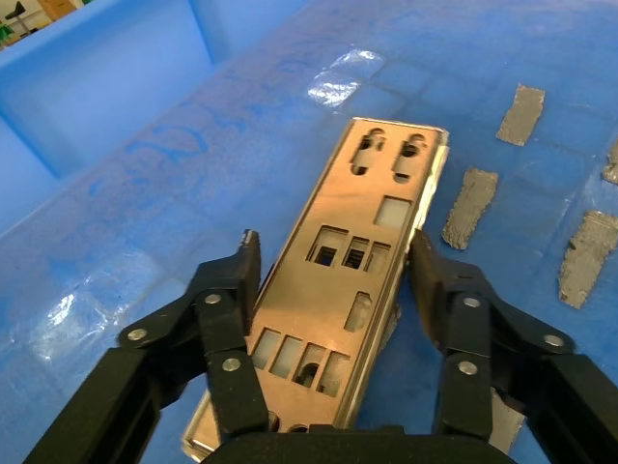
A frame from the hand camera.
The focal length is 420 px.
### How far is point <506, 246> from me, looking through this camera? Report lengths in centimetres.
Estimated at 15.2cm.

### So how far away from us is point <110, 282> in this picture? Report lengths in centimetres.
Estimated at 17.7cm.

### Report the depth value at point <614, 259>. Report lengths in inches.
It's about 5.5in away.

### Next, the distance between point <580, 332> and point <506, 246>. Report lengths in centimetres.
3.7cm

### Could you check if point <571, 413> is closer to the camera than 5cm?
no

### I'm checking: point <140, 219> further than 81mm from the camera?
yes

